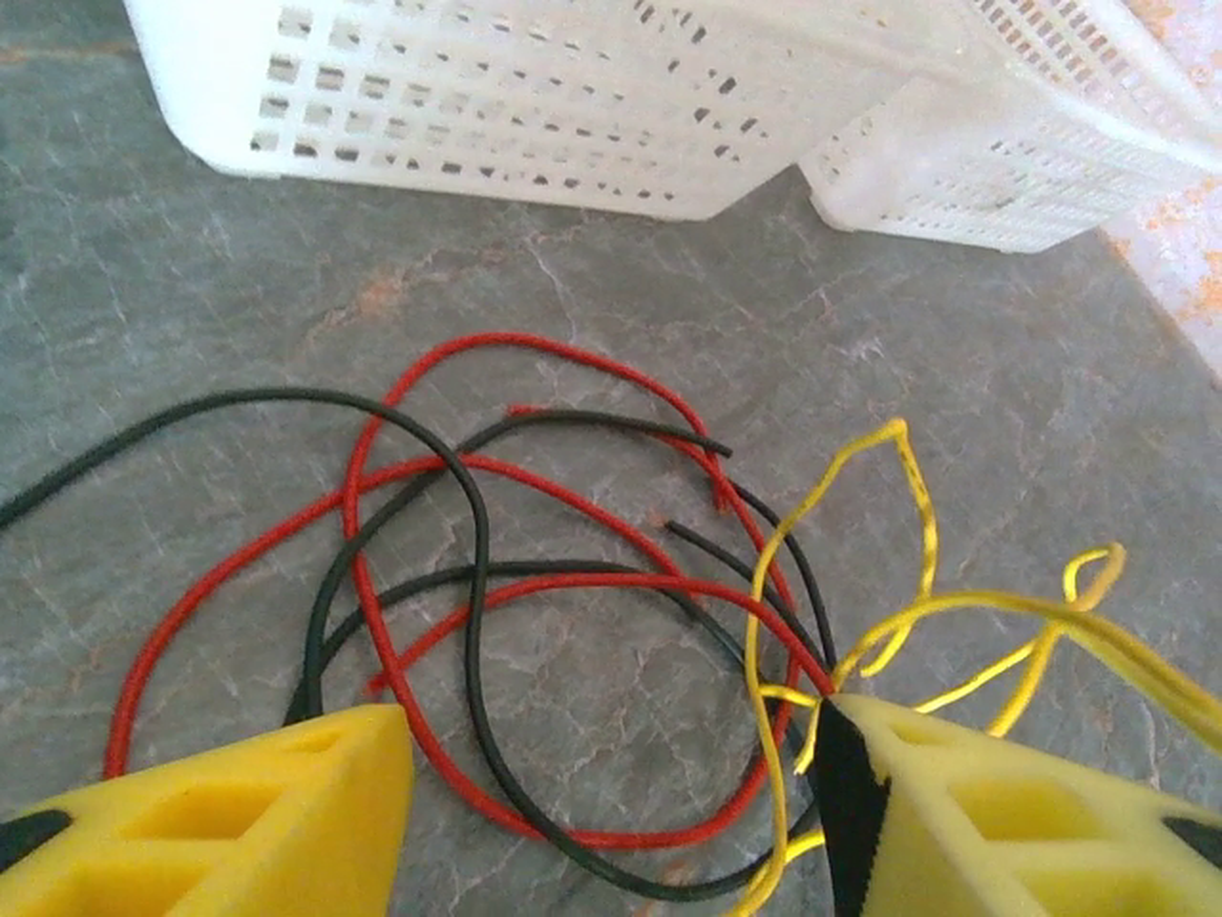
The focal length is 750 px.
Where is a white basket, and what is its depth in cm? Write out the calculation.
Position in the image: (638, 106)
Edge pixels: (161, 108), (867, 108)
Span in the image = 867 - 161 = 706 px
Real span ≈ 20.1 cm
Distance = focal length * real span / span in the image = 750 * 20.1 / 706 = 21.4 cm
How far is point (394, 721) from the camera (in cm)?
9.0
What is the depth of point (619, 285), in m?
0.27
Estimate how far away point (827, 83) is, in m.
0.22
